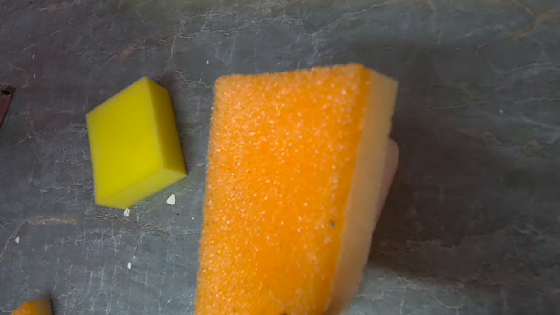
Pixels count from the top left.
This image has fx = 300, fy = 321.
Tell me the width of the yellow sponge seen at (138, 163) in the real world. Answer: 7.5 cm
